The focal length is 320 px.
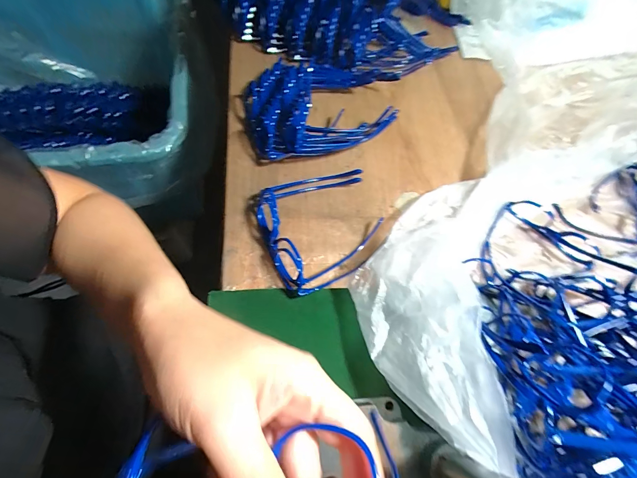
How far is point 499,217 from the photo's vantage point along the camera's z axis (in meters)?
0.415

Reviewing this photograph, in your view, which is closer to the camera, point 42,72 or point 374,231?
point 374,231

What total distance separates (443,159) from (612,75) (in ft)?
1.068

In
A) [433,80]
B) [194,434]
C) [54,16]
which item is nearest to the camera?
[194,434]

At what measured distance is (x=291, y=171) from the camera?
1.406ft

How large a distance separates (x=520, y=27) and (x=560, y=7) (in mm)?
67

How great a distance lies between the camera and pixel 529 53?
1.905 feet

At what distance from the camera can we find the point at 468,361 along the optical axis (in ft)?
0.935

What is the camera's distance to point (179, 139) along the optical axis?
1.855ft

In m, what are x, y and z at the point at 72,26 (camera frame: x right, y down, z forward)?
(-0.575, -0.497, 0.758)

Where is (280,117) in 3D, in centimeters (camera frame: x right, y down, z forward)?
(-4.8, -15.4, 41.1)

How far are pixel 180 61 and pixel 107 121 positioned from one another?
1.063 ft

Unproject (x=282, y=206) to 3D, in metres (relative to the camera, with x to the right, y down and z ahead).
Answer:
(-0.045, -0.041, 0.404)

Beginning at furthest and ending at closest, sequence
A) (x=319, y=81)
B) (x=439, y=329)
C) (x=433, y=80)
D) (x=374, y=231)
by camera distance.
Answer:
(x=433, y=80), (x=319, y=81), (x=374, y=231), (x=439, y=329)

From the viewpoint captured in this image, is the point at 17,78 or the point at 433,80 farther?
the point at 17,78

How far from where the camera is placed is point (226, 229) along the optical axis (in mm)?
385

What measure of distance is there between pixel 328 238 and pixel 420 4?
0.419m

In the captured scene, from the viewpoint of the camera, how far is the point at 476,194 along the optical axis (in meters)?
0.416

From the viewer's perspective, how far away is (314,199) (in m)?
0.418

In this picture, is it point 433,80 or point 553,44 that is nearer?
point 433,80

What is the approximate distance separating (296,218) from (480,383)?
0.837 ft

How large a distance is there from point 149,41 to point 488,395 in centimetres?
93.6

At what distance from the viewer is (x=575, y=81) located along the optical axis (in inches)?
20.53
